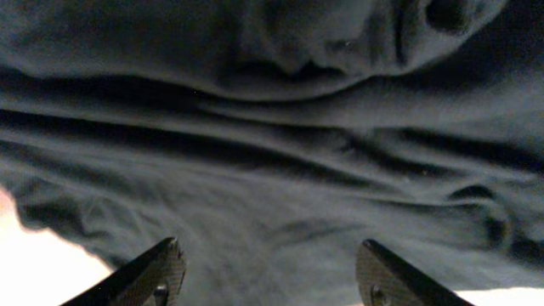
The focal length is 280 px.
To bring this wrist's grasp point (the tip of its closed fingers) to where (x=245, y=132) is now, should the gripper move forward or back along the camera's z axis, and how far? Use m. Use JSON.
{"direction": "forward", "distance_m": 0.046}

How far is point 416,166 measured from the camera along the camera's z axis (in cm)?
12.8

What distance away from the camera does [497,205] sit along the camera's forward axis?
12.7 centimetres

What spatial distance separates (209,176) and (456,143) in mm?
125

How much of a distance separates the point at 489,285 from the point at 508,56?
12.2 centimetres

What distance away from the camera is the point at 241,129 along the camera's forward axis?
0.461 ft

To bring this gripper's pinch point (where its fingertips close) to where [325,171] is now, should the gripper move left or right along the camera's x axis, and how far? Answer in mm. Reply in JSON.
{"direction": "right", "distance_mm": 28}

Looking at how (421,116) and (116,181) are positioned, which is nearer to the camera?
(421,116)

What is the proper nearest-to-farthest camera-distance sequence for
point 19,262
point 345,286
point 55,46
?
point 55,46
point 345,286
point 19,262

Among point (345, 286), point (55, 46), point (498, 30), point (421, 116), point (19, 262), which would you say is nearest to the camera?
point (498, 30)

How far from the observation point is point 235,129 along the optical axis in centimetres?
14.1

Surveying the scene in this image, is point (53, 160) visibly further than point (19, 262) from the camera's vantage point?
No

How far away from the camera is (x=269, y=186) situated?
0.15m

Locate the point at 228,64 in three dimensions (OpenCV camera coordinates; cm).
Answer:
(-1.9, -4.0, 12.4)

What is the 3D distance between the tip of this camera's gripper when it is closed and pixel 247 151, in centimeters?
6.2

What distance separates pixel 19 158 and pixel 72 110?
7.8 centimetres

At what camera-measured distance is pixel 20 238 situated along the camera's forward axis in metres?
0.25

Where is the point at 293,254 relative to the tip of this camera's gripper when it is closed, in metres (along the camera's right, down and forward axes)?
(0.015, 0.030, 0.079)

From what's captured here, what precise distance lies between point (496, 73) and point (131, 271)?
0.14 metres

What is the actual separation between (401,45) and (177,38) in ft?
0.31

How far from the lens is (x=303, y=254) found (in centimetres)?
17.2

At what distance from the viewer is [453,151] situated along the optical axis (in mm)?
120

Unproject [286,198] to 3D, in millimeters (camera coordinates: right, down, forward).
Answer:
(10, 26, 155)

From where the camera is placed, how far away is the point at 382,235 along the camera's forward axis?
15.1 centimetres

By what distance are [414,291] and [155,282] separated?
66 mm

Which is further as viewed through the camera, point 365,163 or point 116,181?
point 116,181

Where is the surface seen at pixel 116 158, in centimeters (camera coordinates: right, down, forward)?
(-9.4, 0.4, 16.8)
